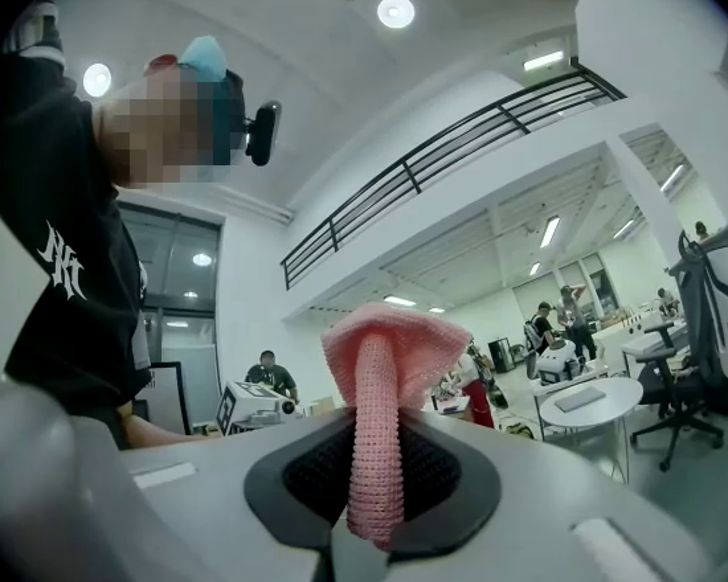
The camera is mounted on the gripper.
Estimate, in the real 3D scene, the distance from pixel <548, 353> to the cloth at pixel <380, 360>. [meters] Digits only.

2.29

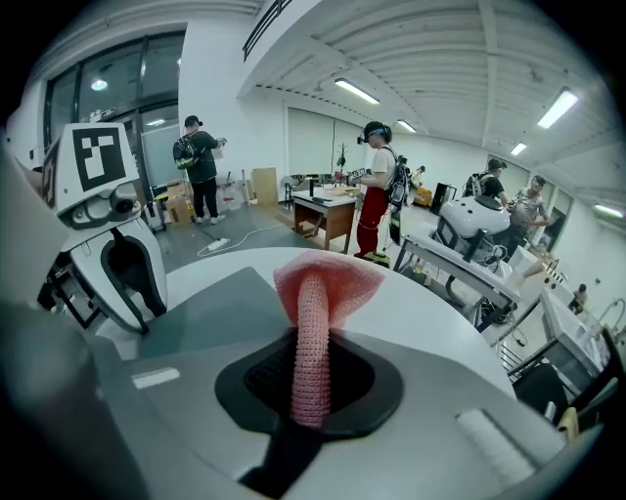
Estimate, in the real 3D scene, the distance from pixel <340, 120> to the notebook at pixel <210, 304>. [meters] Digits only.

5.70

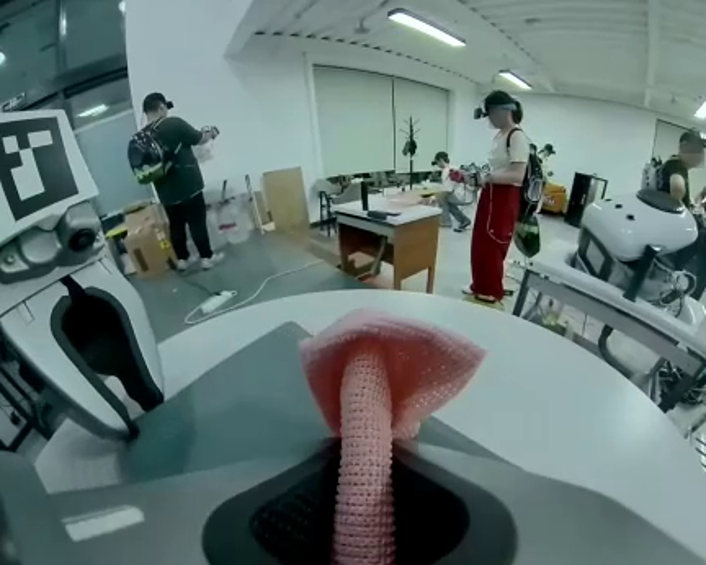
Estimate, in the real 3D scene, the distance from the pink knitted cloth at pixel <391, 366> to pixel <486, 286>. [meters] Digits only.

1.99

